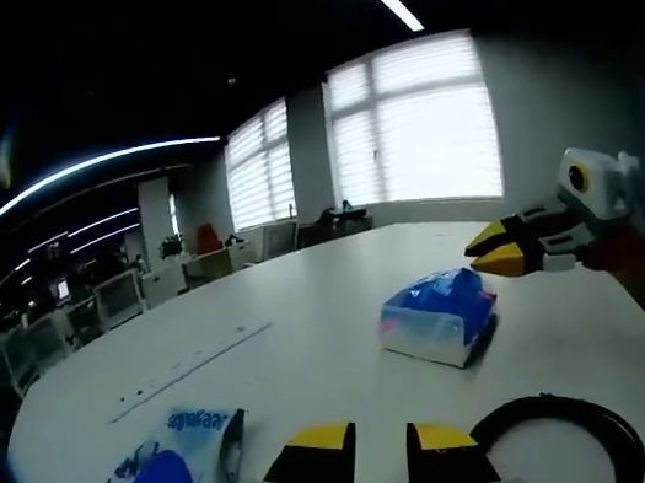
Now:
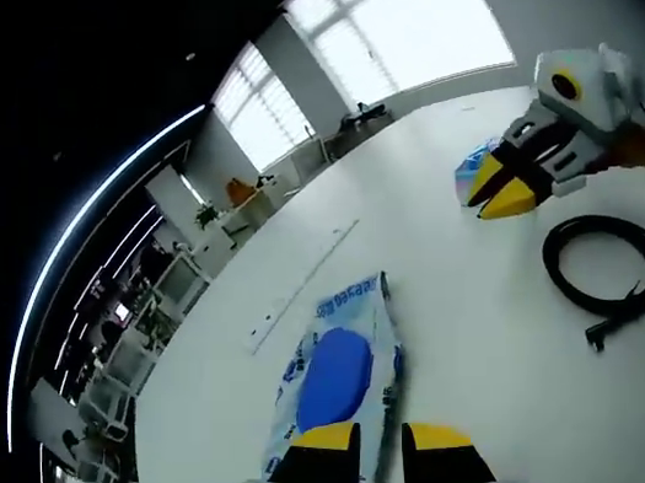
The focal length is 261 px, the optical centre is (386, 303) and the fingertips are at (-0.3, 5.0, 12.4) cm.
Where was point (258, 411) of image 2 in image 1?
out of view
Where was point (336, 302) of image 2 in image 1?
[186, 420]
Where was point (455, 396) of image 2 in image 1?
out of view
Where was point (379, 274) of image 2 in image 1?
[234, 412]
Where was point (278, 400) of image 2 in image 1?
out of view
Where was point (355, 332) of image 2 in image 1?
[187, 468]
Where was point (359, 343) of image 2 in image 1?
out of view
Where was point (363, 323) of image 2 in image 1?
[195, 464]
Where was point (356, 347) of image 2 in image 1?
out of view
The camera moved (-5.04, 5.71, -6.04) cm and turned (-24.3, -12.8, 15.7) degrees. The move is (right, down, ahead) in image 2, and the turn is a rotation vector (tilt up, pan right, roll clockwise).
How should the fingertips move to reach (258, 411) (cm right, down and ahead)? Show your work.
Match in image 1: out of view, so can't triangulate
Estimated depth ≈ 25.6 cm
Right of the camera ≈ -14.7 cm
Down from the camera ≈ 12.4 cm
From the fingertips = (right, down, depth) - fingertips = (-14.7, 12.4, 25.6) - (-0.3, 5.0, 12.4) = (-14.4, 7.4, 13.2) cm
Would closing now pinch that exact spot? no
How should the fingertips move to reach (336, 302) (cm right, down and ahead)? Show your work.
Match in image 1: (186, 420)
Lens distortion: too large to triangulate
Estimated depth ≈ 28.0 cm
Right of the camera = (x - centre x) * depth / focal length = (336 - 386) * 28.0 / 261 = -5.4 cm
Down from the camera = (y - centre y) * depth / focal length = (302 - 303) * 28.0 / 261 = -0.1 cm
From the fingertips = (right, down, depth) - fingertips = (-5.4, -0.1, 28.0) - (-0.3, 5.0, 12.4) = (-5.1, -5.1, 15.6) cm
Would closing now pinch that exact spot? no
